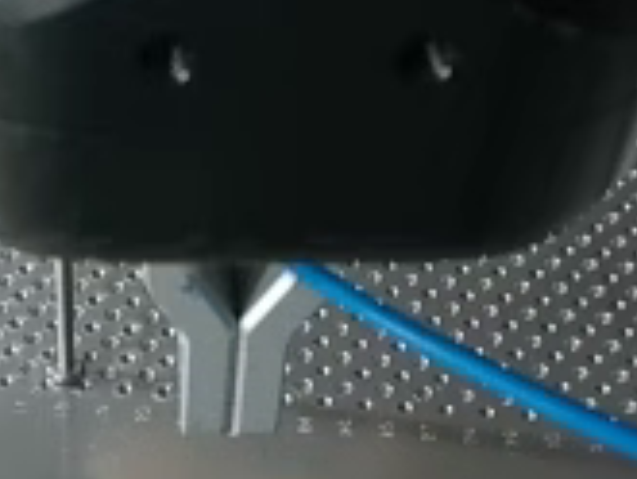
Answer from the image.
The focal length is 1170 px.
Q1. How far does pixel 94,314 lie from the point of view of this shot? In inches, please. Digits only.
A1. 23.9

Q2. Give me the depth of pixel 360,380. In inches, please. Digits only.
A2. 23.5

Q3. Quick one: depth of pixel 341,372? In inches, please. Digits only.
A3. 23.6

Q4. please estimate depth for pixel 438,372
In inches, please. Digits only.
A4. 23.9

